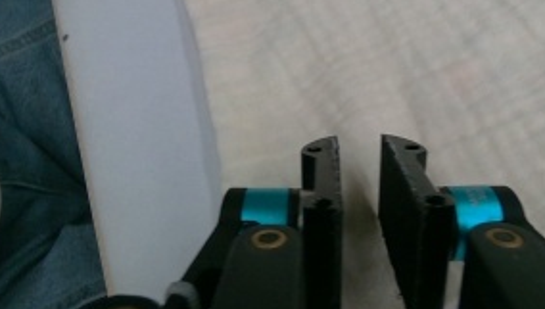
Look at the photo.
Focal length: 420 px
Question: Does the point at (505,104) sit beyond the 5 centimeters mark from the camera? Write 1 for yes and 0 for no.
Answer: 1

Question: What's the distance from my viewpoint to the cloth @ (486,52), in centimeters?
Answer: 12.5

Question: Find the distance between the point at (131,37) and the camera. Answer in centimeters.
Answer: 16.8

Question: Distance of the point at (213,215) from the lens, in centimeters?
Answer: 12.5

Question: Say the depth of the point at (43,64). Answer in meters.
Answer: 0.297

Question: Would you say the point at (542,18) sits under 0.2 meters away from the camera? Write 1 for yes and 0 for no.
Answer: 1

